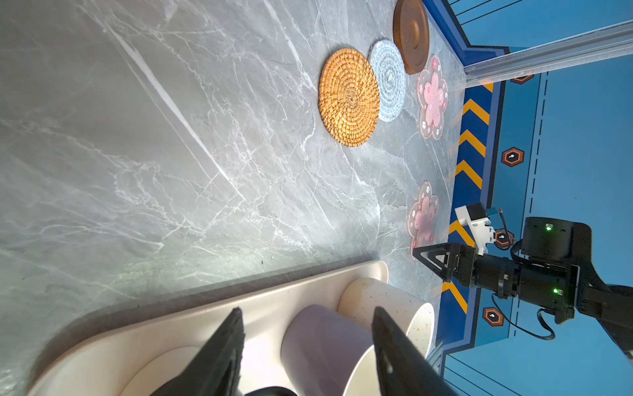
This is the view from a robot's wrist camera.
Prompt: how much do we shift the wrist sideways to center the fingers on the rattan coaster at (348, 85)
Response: About 5.2 cm to the right, I think.

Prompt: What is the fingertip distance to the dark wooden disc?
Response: approx 43.6 cm

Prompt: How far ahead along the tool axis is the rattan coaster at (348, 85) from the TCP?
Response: Roughly 23.3 cm.

